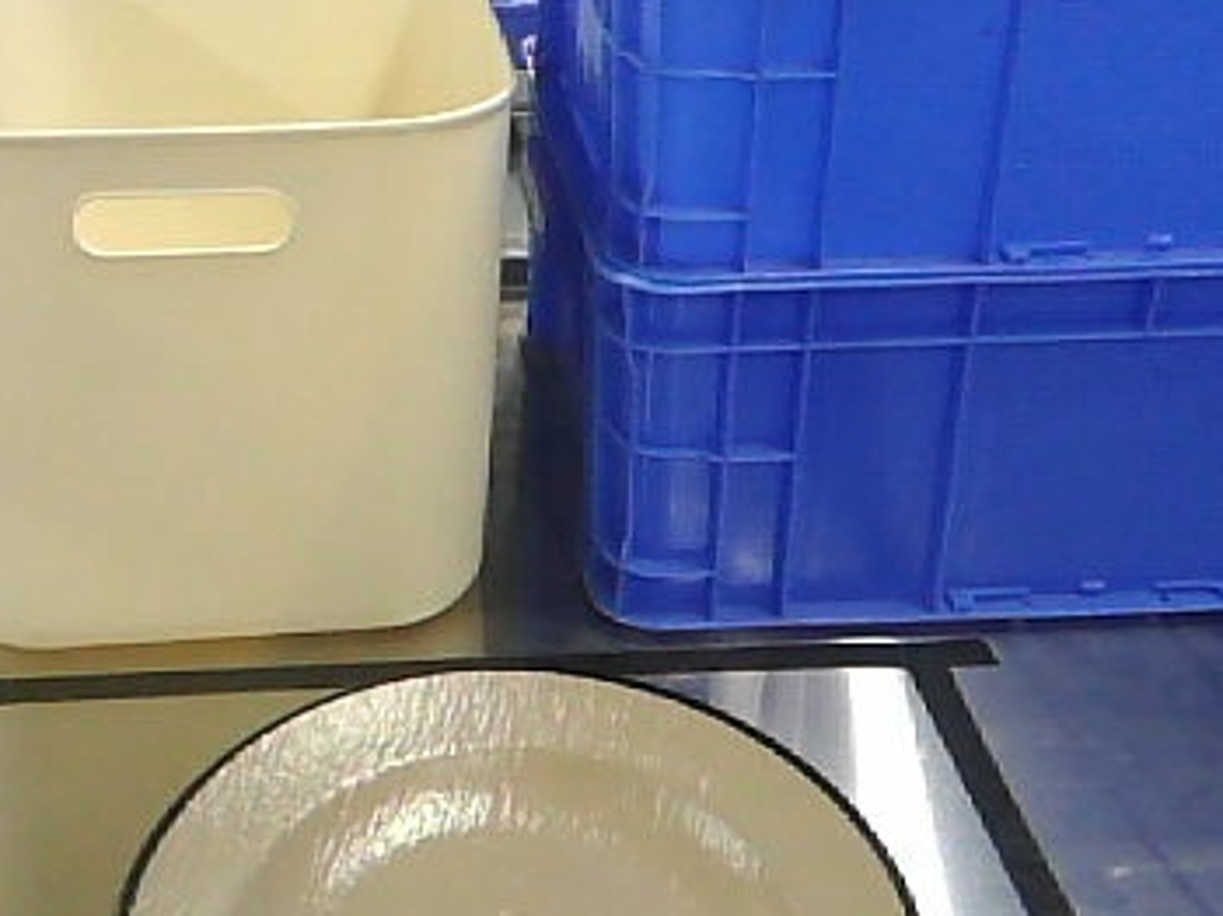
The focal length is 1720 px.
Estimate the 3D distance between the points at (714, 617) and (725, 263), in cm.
15.8
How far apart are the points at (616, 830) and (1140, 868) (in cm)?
19.9
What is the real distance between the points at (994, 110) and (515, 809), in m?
0.305
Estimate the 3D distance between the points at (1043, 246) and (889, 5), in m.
0.118
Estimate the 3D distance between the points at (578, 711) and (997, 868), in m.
0.166
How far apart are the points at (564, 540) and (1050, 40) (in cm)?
30.4
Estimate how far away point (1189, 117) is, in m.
0.648
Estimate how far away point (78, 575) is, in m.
0.683
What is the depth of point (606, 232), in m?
0.678
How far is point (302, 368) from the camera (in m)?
0.652
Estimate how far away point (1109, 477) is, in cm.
70.9
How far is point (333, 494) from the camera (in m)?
0.678
